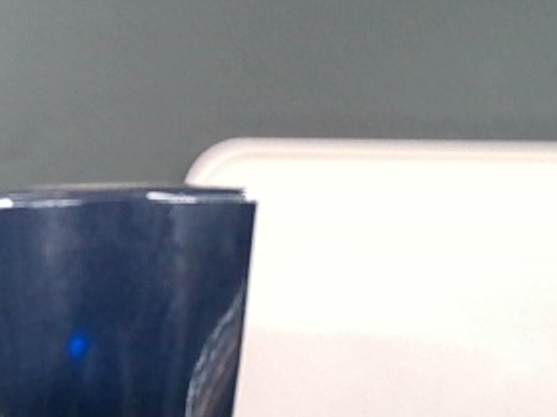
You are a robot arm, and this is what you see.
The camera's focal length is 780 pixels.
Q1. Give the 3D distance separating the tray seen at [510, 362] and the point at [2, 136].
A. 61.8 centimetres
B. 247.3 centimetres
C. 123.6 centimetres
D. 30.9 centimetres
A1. D.

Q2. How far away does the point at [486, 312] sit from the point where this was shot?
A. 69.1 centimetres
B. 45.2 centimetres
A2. B.

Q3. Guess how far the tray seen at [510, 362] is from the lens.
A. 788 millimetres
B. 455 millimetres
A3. B.

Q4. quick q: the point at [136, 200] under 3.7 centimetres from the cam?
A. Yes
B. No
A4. B.

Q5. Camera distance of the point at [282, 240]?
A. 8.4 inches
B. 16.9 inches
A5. B.

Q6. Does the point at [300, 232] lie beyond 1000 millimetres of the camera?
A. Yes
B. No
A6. B.

